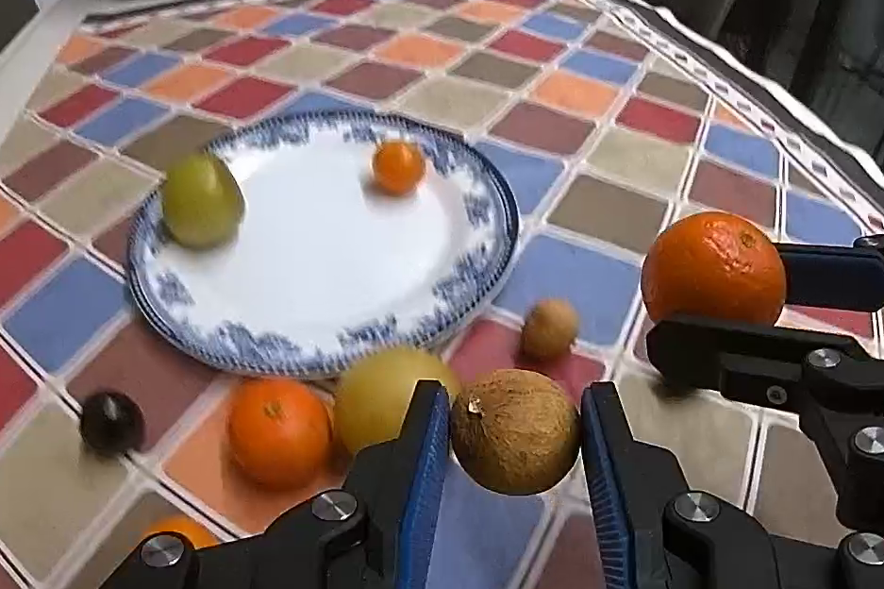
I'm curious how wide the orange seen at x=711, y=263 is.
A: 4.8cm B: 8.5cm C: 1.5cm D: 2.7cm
D: 2.7cm
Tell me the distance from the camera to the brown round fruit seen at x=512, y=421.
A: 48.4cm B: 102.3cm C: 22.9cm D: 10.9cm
D: 10.9cm
